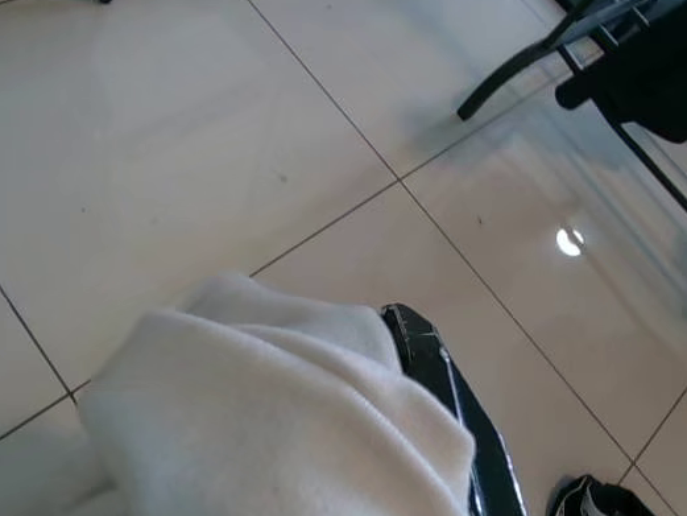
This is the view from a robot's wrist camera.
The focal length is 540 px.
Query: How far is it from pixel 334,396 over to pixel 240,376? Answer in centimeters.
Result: 1.3 centimeters
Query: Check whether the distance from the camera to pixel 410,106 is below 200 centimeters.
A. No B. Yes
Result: B.
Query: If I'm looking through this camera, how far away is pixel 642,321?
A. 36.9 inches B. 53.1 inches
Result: A.
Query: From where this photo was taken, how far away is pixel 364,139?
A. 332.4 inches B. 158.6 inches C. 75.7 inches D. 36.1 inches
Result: D.
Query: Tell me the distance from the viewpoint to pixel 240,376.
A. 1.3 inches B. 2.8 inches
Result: B.
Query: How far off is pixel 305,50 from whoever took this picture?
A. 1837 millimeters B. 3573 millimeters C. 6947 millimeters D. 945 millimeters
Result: D.
